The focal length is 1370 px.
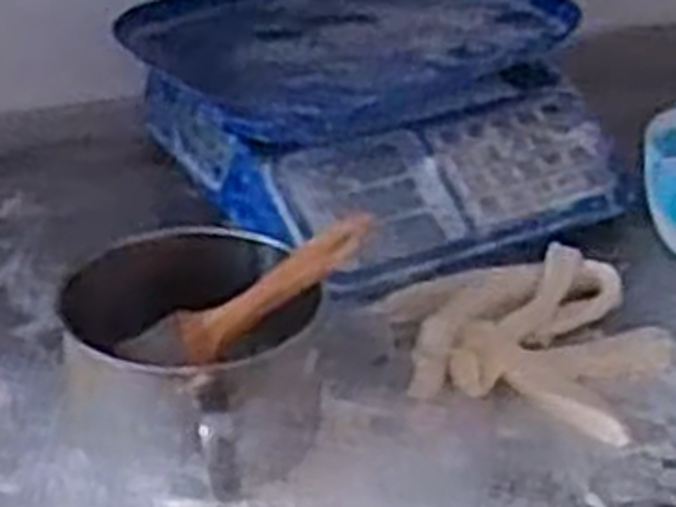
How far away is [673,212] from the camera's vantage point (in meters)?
0.91

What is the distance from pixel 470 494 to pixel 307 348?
0.393ft

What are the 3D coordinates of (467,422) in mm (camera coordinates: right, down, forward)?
(74, 97, 783)

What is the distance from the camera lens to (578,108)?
3.268 feet

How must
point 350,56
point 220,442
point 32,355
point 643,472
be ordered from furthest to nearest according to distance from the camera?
point 350,56
point 32,355
point 643,472
point 220,442

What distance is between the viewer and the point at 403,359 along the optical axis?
83.6 centimetres

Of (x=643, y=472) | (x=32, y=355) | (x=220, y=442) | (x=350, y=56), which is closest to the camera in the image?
(x=220, y=442)

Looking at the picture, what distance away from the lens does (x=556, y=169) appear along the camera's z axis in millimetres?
959

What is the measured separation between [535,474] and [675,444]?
0.09m

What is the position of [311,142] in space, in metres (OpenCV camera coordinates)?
(-0.018, -0.075, 0.929)

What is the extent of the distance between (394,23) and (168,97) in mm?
179

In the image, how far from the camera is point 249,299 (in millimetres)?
758

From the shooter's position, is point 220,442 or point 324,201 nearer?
point 220,442

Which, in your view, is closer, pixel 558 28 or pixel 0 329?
pixel 0 329

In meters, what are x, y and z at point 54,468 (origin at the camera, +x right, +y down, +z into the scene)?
(-0.155, 0.118, 0.752)

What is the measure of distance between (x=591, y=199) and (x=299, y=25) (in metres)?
0.26

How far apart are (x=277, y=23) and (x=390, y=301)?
0.895 feet

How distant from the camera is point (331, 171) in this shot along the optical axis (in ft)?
3.01

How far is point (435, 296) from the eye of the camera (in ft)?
2.85

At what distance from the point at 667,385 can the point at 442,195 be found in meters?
0.20

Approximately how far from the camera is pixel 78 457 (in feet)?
2.48

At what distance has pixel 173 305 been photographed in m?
0.79

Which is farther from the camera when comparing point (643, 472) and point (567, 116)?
point (567, 116)
